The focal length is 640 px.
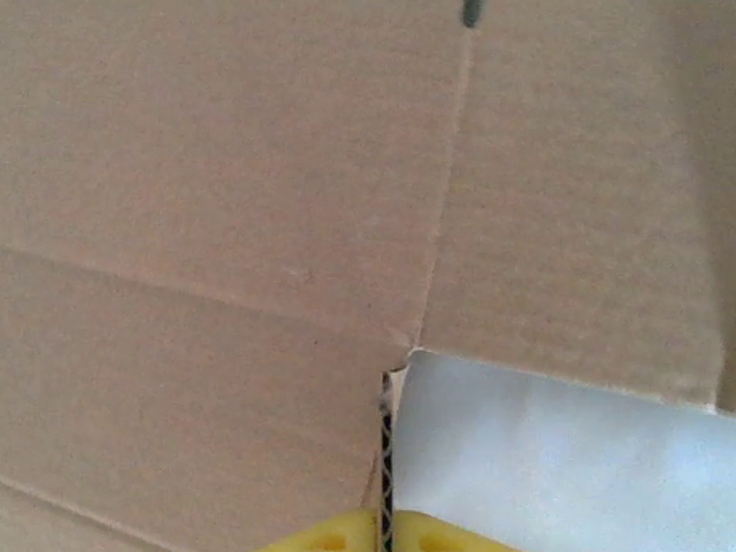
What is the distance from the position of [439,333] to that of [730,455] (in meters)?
0.054

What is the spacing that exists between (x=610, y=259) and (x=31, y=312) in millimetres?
130

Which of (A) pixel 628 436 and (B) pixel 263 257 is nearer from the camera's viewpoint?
(A) pixel 628 436

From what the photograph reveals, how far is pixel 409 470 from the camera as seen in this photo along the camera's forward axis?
12.3cm

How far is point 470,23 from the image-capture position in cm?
11.6

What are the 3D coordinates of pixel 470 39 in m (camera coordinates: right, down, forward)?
(0.019, -0.043, 0.116)

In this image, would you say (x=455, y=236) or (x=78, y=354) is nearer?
(x=455, y=236)

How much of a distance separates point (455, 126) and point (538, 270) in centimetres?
3.0

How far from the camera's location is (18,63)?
149mm

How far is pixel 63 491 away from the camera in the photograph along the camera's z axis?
15.0 centimetres

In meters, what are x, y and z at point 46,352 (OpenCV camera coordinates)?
(-0.077, 0.018, 0.150)

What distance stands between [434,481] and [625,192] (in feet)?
0.208

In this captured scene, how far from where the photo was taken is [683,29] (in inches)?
4.14

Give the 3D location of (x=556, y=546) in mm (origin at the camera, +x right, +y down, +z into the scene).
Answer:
(35, 50, 114)

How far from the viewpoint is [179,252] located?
137 millimetres

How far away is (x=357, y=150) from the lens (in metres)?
0.124

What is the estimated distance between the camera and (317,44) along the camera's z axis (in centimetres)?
12.6

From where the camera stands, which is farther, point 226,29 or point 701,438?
point 226,29

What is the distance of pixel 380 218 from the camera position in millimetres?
123

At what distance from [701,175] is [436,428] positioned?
0.064 metres
